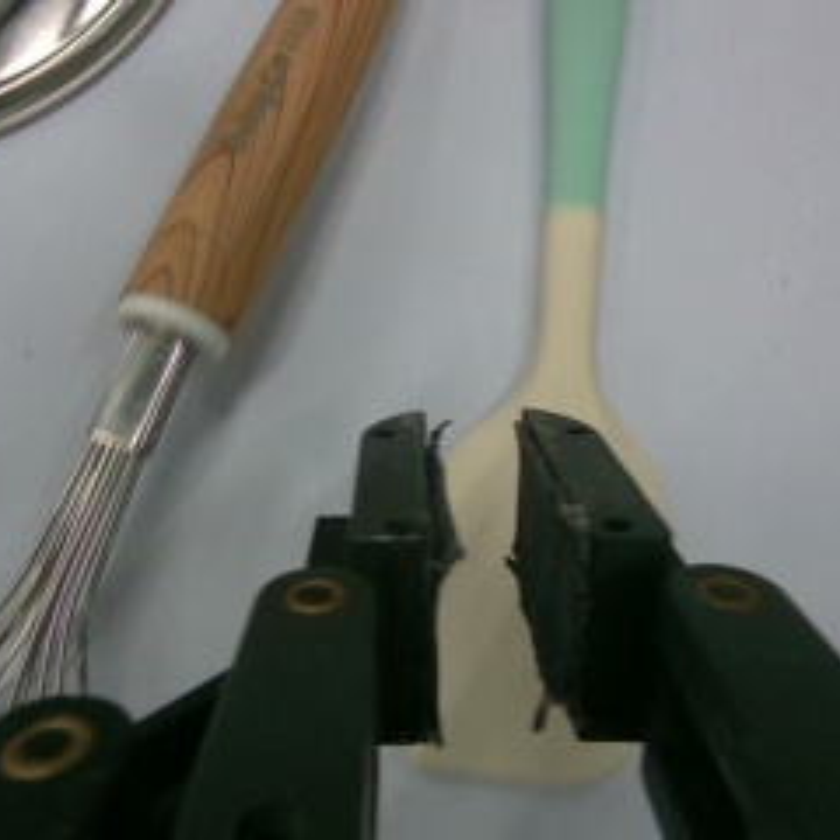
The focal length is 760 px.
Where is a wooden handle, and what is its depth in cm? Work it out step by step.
Position in the image: (246, 183)
Endpoints: (211, 123), (313, 177)
Apparent span = √((313 - 211)² + (177 - 123)²) = 115 px
Real span ≈ 2.1 cm
Depth = focal length × real span / apparent span = 760 × 2.1 / 115 = 13.9 cm
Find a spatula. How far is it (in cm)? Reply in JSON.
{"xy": [491, 701], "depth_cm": 12.6}
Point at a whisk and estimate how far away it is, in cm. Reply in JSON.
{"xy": [12, 663], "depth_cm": 12.8}
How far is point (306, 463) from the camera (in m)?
0.139
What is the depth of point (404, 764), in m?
0.126
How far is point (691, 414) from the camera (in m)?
0.142
